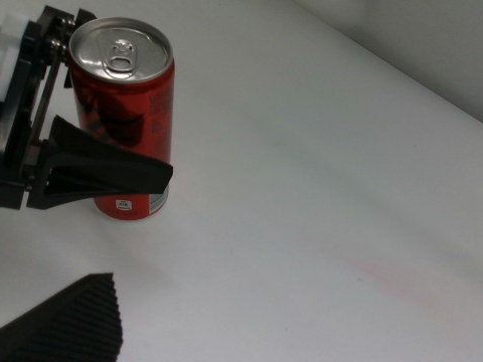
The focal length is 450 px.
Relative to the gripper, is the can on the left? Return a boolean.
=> True
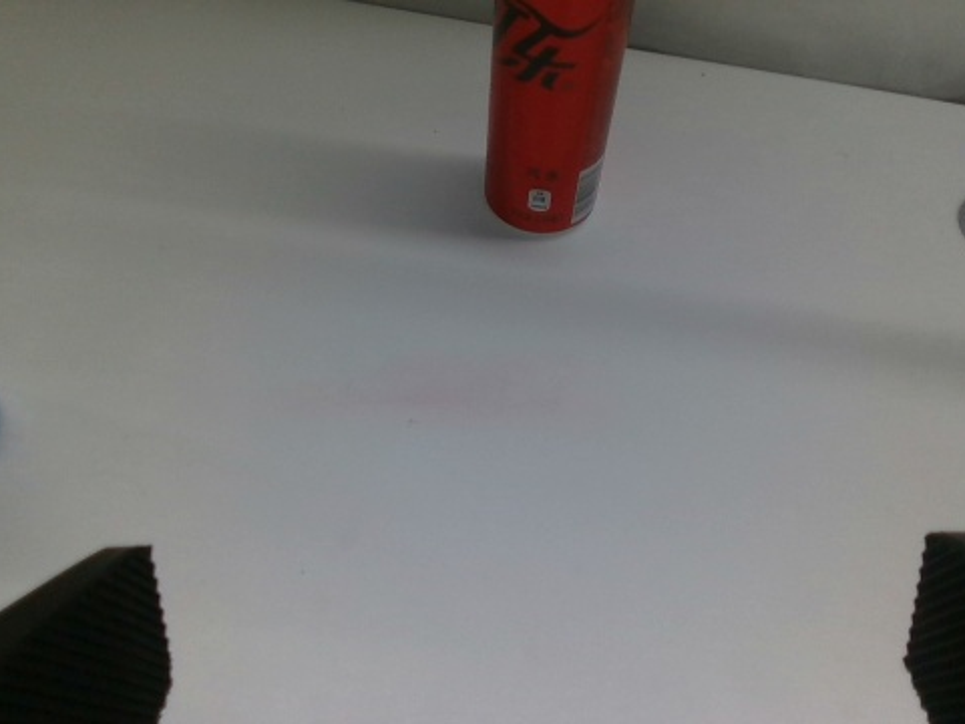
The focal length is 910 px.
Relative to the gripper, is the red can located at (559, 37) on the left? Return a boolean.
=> False
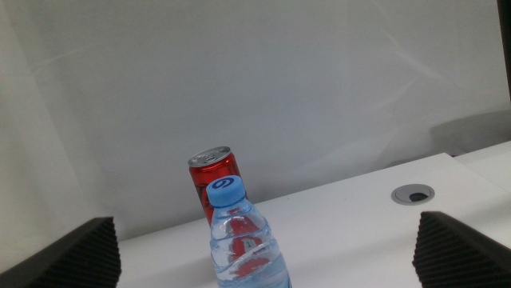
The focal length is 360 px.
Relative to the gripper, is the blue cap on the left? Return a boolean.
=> True
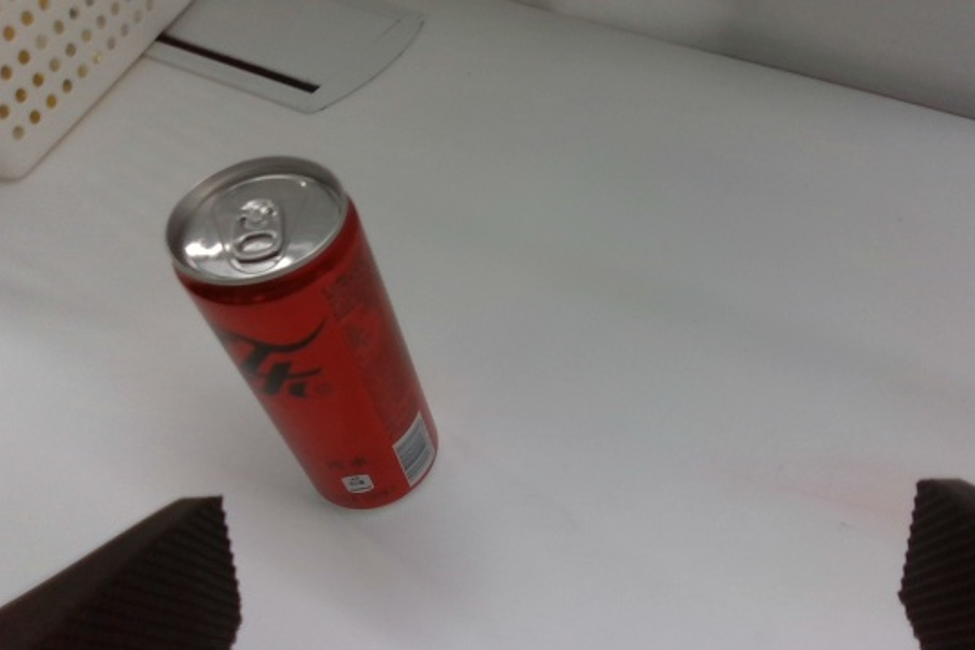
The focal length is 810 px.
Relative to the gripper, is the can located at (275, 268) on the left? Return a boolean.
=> True
